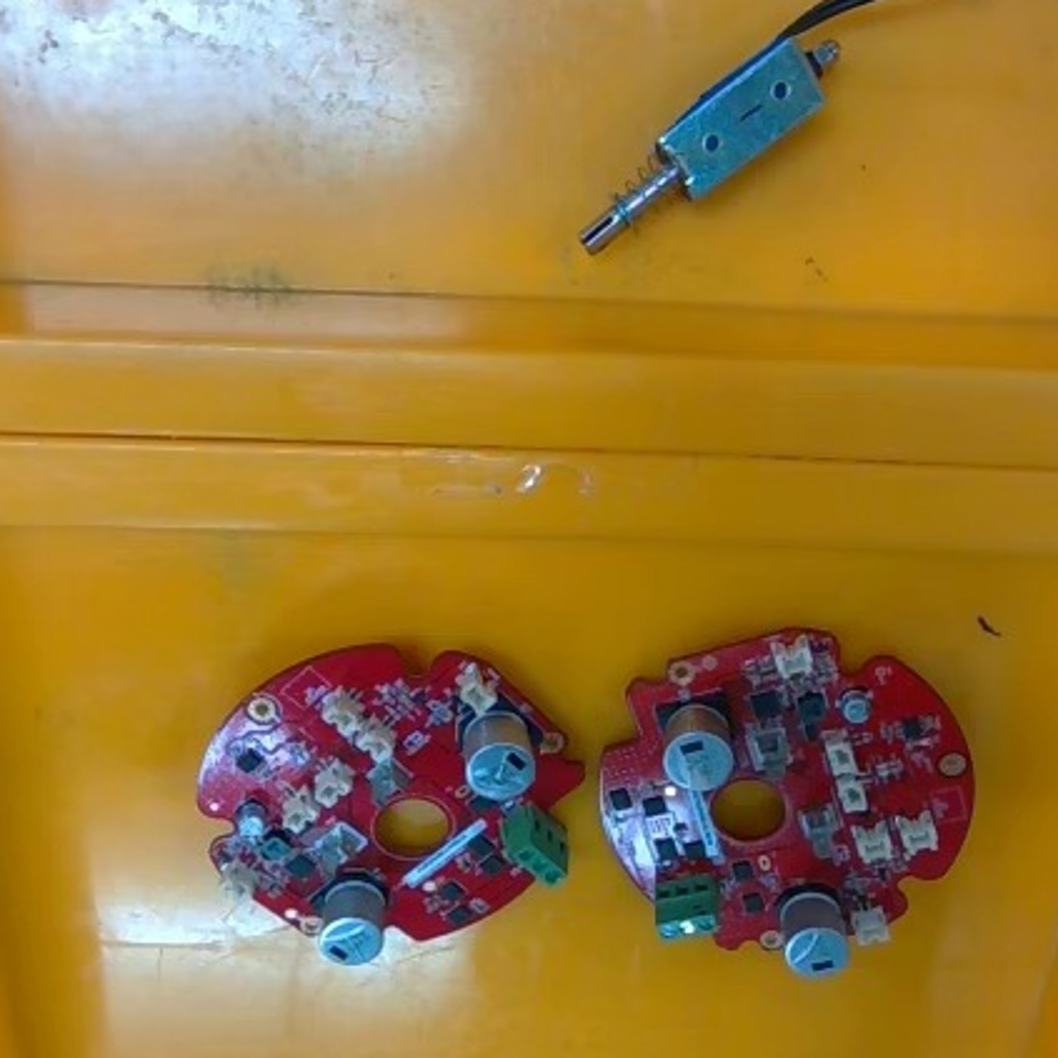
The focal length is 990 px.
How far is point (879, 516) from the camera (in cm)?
16.2
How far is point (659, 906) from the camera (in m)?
0.256
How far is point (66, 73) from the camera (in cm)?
19.2
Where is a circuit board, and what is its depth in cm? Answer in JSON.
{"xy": [879, 776], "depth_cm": 23.8}
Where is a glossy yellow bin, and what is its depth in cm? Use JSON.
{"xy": [256, 281], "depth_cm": 20.7}
